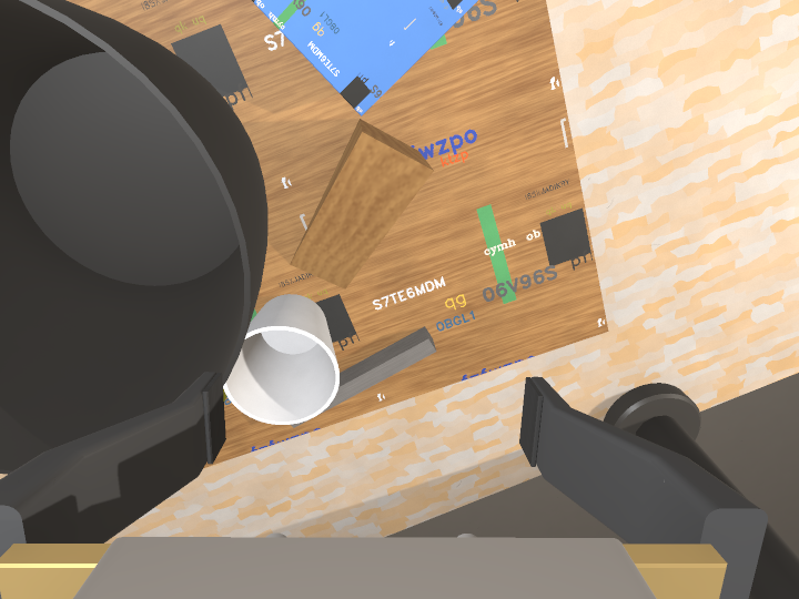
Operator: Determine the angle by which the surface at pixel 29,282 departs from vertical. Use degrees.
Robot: 13
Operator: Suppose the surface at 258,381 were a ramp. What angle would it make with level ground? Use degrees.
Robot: 81
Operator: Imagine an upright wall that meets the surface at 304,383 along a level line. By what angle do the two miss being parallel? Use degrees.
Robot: 9
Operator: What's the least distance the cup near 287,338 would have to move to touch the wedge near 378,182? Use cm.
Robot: 2.0
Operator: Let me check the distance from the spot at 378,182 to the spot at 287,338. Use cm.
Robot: 17.1
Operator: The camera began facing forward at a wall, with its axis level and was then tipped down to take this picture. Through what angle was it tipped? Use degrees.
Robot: 65
